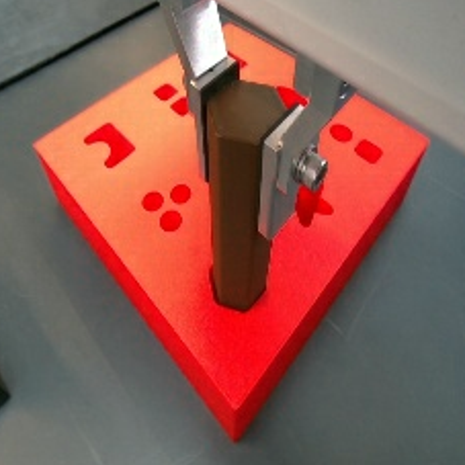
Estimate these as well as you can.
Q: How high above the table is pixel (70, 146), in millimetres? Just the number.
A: 50
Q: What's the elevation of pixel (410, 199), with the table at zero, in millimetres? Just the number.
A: 0
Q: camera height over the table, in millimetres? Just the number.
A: 209
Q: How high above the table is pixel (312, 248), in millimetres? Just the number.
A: 49
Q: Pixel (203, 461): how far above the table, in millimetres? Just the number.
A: 0
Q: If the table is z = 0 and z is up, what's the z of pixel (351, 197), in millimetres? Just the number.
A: 49
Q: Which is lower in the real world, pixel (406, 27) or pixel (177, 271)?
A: pixel (177, 271)
